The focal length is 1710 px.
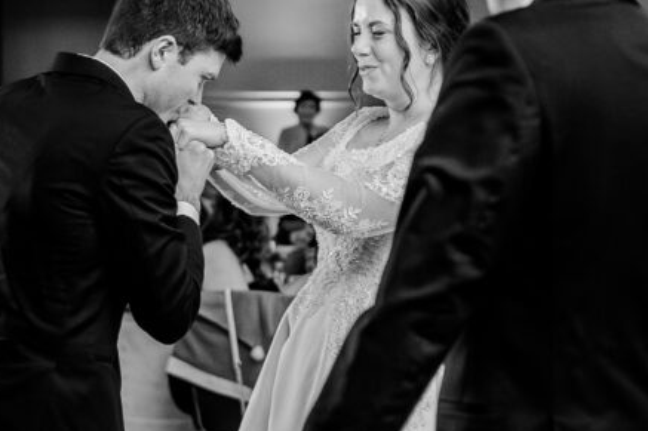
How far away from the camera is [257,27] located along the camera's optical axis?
1196 cm

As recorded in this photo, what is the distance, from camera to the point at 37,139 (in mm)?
2388

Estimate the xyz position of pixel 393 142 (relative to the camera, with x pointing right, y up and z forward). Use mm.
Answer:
(129, 135, 3178)

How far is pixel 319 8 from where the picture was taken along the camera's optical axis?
11.9 meters

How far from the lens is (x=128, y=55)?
2534mm

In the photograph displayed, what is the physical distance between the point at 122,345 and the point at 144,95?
10.6 feet

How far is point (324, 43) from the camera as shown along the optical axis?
39.3 ft

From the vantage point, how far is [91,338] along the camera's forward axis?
2.42m

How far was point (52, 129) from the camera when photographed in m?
2.39

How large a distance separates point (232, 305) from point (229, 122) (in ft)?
7.23

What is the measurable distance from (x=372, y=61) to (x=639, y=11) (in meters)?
1.44

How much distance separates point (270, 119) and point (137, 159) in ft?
32.5

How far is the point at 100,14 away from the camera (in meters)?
13.5

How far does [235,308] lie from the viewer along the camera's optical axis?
5.26 m

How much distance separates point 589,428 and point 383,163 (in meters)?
1.54

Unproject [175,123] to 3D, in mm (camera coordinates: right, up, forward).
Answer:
(-254, 157, 2926)

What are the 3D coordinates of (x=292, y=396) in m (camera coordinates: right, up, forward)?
(-0.06, -0.33, 3.14)

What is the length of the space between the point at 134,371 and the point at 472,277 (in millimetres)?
4172
